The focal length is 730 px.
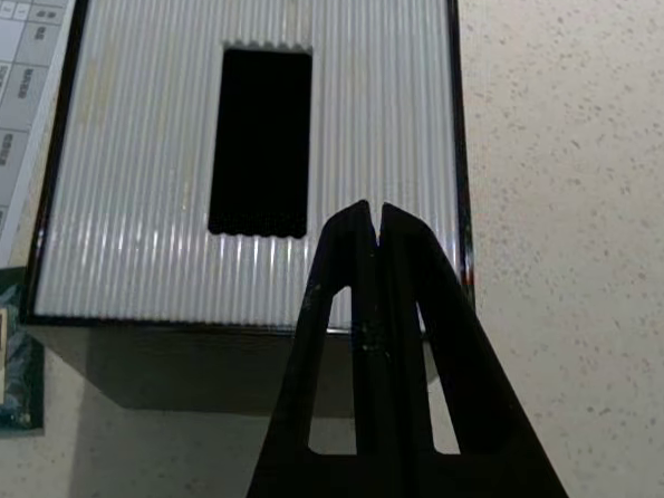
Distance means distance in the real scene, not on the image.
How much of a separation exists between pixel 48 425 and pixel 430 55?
24.3 cm

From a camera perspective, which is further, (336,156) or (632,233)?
(632,233)

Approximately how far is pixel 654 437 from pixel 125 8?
12.28 inches

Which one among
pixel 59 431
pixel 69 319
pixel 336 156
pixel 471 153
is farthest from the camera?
pixel 471 153

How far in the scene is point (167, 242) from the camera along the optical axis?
0.223 meters

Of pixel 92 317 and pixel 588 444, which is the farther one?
pixel 588 444

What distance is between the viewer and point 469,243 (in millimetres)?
229

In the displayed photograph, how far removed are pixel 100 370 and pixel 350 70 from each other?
140 mm

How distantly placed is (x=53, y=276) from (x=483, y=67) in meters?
0.297

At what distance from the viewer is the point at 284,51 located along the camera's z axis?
0.254 metres

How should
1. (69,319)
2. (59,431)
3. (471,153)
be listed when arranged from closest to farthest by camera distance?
(69,319)
(59,431)
(471,153)

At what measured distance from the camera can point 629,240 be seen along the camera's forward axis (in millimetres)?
398

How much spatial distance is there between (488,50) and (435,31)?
0.188m

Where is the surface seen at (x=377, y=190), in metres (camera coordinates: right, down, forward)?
(0.014, -0.019, 0.234)

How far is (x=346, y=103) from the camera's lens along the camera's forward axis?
0.809 ft

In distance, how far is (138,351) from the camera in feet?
0.782

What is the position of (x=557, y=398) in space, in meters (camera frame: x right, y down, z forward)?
(0.112, 0.075, 0.365)

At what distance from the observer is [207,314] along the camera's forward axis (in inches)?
8.47

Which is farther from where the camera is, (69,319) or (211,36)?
(211,36)

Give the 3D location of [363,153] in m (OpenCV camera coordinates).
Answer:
(0.010, -0.031, 0.240)

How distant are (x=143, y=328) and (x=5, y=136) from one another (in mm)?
241

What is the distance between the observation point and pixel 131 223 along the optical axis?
0.223 m

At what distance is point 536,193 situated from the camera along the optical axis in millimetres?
403
